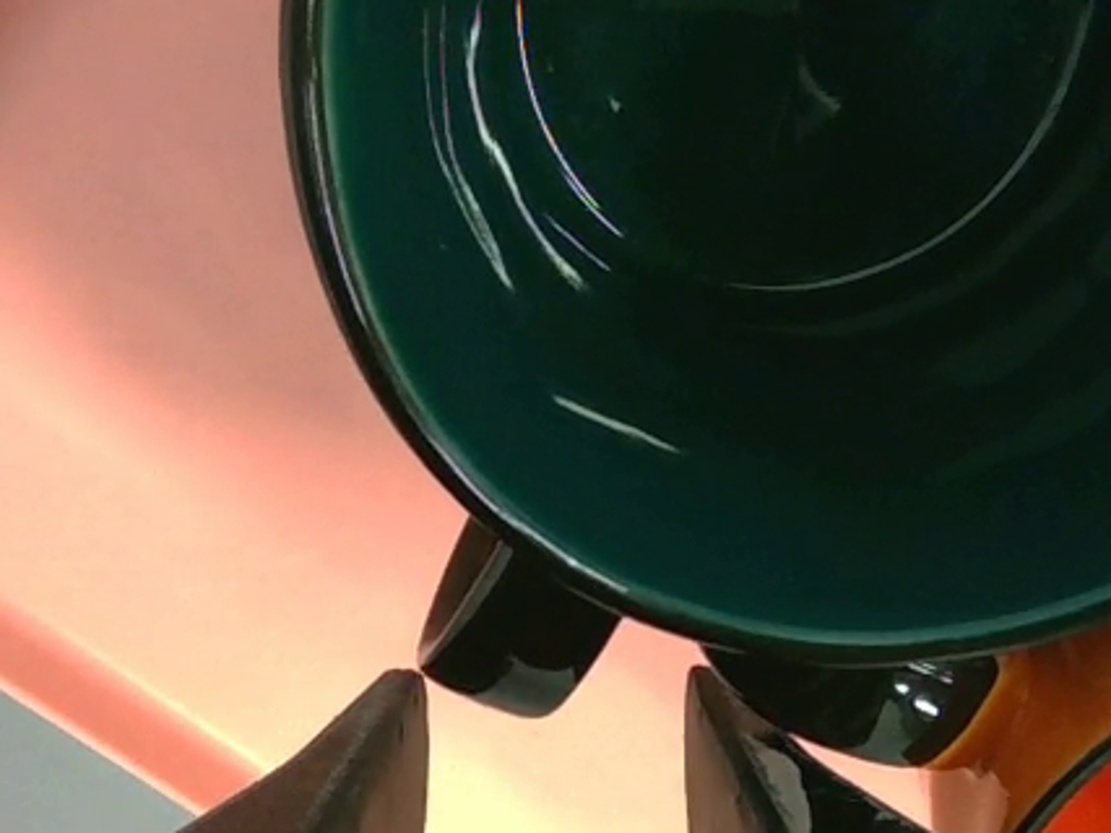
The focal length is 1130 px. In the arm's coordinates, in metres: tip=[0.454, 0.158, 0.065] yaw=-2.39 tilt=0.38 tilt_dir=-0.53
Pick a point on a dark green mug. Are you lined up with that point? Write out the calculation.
Dark green mug: pixel (911, 259)
Spot straight below the gripper: (585, 520)
Gap right in the picture ≈ 0.043 m
Gap up in the picture ≈ 0.052 m
Picture right, in the arm's axes = (cos(yaw), sin(yaw)) = (cos(-2.39), sin(-2.39)) = (-0.731, -0.683)
Picture up, in the arm's axes = (-sin(yaw), cos(yaw)) = (0.683, -0.731)
Move = gap right × picture right + gap up × picture up = 0.043 × (-0.731, -0.683) + 0.052 × (0.683, -0.731) = (0.004, -0.067) m
New position = tip + move = (0.454, 0.158) + (0.004, -0.067) = (0.458, 0.091) m
Length of the move = √(0.004² + (-0.067)²) = 0.067 m
Lined up (within 0.02 m)? 0.067 ≥ 0.02, so no
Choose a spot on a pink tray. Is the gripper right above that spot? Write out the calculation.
Pink tray: pixel (84, 467)
Spot straight below the gripper: (585, 520)
Gap right in the picture ≈ -0.087 m
Gap up in the picture ≈ 0.007 m
Picture right, in the arm's axes = (cos(yaw), sin(yaw)) = (cos(-2.39), sin(-2.39)) = (-0.731, -0.683)
Picture up, in the arm's axes = (-sin(yaw), cos(yaw)) = (0.683, -0.731)
Move = gap right × picture right + gap up × picture up = -0.087 × (-0.731, -0.683) + 0.007 × (0.683, -0.731) = (0.068, 0.054) m
New position = tip + move = (0.454, 0.158) + (0.068, 0.054) = (0.522, 0.212) m
Length of the move = √(0.068² + 0.054²) = 0.087 m
Lined up (within 0.02 m)? 0.087 ≥ 0.02, so no
